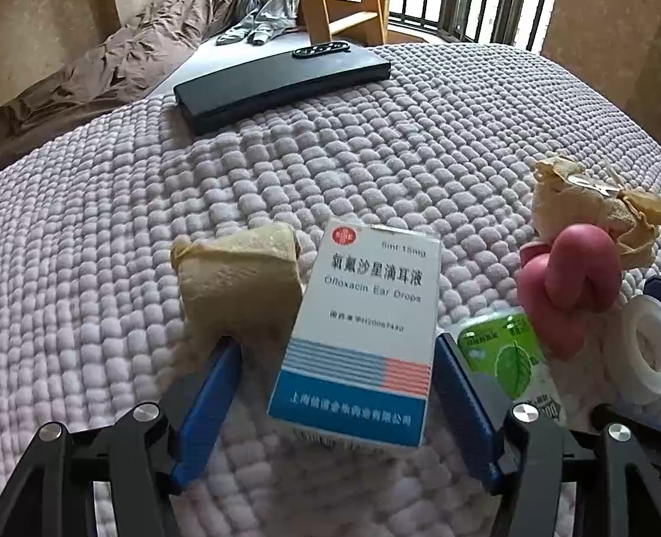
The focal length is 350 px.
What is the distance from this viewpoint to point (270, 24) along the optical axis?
128.9 centimetres

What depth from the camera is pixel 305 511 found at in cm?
9.1

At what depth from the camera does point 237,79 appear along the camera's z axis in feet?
0.712

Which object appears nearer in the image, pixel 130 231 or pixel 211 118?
pixel 130 231

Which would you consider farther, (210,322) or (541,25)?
(541,25)

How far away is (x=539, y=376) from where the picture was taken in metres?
0.099

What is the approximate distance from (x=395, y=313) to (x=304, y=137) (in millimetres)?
131

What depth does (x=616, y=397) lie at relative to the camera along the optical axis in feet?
0.345

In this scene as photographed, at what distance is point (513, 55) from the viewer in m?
0.306

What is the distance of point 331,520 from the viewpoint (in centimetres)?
9.0

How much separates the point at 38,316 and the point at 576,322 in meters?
0.239

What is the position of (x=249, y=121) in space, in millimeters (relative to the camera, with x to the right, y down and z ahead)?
(-51, -92, 204)

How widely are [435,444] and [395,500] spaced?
23 millimetres

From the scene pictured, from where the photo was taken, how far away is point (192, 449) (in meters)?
0.069

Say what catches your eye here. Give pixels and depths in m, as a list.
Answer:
- black flat case [278, 80]: 0.213 m

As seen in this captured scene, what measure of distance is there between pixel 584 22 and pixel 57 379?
1.316m

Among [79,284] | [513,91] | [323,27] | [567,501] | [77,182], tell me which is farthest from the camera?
[323,27]

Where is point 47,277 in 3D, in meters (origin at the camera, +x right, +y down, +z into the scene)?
(-0.148, 0.006, 0.140)
